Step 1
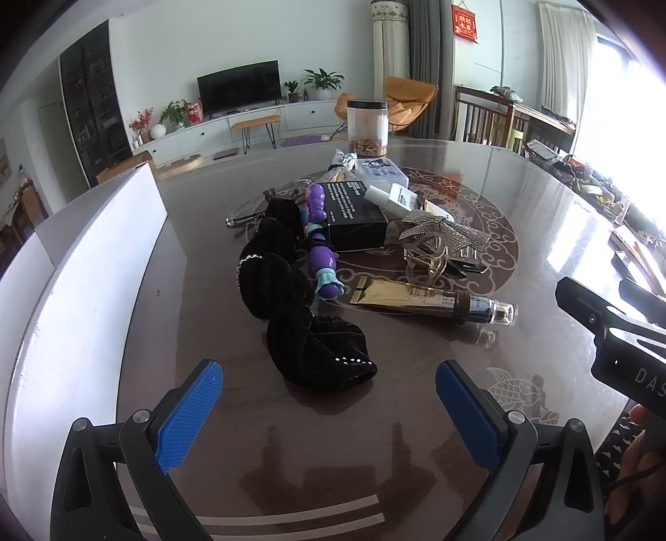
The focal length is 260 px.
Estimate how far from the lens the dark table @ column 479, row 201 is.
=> Close to 38.1 cm.
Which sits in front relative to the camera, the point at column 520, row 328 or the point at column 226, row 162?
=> The point at column 520, row 328 is closest.
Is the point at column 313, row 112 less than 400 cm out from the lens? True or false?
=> true
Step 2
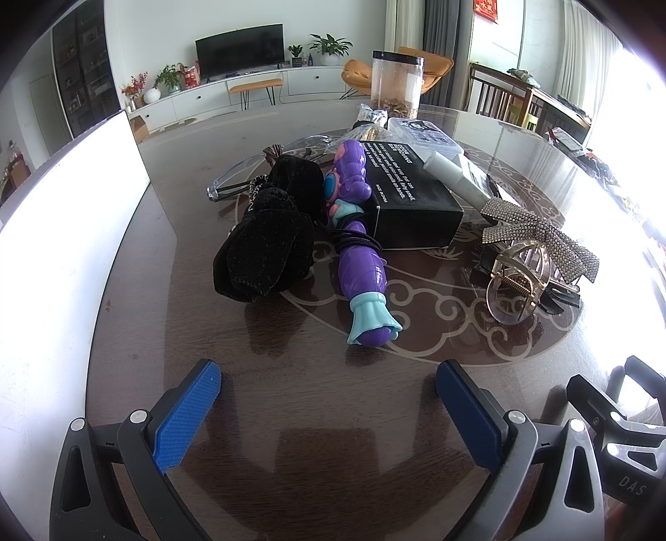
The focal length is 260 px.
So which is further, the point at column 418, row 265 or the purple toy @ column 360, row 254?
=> The point at column 418, row 265, it's more distant.
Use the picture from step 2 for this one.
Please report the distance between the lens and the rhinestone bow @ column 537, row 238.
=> It's 10.5 cm away.
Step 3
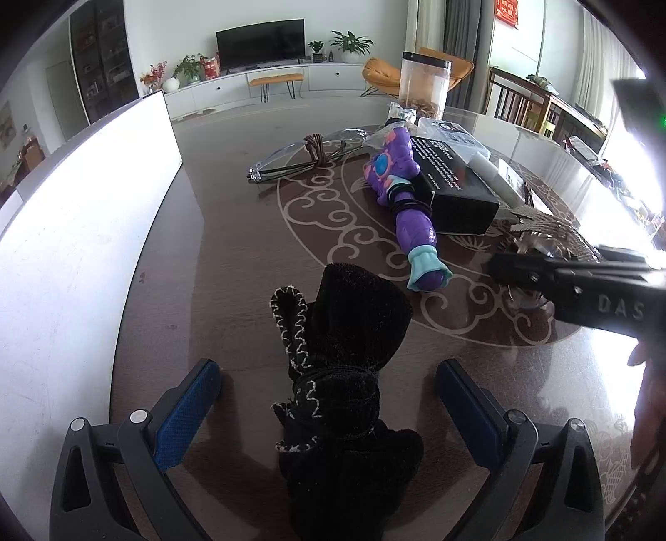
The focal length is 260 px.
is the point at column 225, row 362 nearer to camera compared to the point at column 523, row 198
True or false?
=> true
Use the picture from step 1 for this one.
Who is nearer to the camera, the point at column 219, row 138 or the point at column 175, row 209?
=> The point at column 175, row 209, I think.
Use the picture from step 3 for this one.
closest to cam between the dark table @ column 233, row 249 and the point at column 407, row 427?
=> It looks like the point at column 407, row 427 is nearer.
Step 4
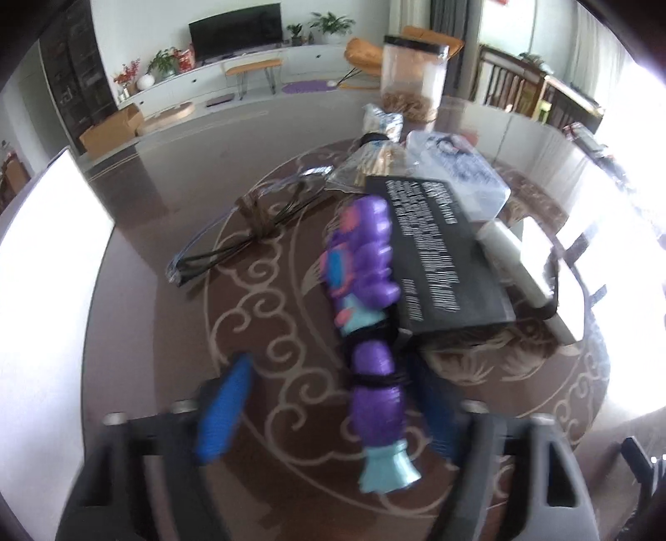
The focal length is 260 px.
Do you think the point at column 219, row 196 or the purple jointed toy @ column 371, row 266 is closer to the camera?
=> That would be the purple jointed toy @ column 371, row 266.
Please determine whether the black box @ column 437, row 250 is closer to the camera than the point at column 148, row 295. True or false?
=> true
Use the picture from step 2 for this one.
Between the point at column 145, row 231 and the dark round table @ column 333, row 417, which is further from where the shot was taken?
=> The point at column 145, row 231.
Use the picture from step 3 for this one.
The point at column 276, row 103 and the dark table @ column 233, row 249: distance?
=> Around 39.3 cm.
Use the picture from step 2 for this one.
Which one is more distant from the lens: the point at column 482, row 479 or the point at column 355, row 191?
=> The point at column 355, row 191, it's more distant.
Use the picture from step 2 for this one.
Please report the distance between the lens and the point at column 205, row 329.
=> Its depth is about 13.4 cm.
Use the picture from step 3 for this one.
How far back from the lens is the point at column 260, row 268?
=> About 15.1 cm from the camera.
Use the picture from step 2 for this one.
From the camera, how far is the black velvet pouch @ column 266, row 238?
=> Maybe 11.6 cm.
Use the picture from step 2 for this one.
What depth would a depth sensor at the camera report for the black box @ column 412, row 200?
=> Approximately 13.4 cm.
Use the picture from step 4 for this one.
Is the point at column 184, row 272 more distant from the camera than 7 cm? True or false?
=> true
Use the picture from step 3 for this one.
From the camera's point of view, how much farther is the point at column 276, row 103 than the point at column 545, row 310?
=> About 25.5 cm further away.
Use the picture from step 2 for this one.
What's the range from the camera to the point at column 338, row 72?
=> About 216.9 cm.
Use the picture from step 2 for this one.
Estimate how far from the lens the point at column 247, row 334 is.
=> I'd estimate 13.2 cm.
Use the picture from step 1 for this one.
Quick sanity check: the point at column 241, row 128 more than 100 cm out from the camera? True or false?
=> true
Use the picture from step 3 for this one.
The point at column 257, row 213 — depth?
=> About 18.1 cm from the camera.
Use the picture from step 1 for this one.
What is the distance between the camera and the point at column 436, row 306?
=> Approximately 20.6 cm.
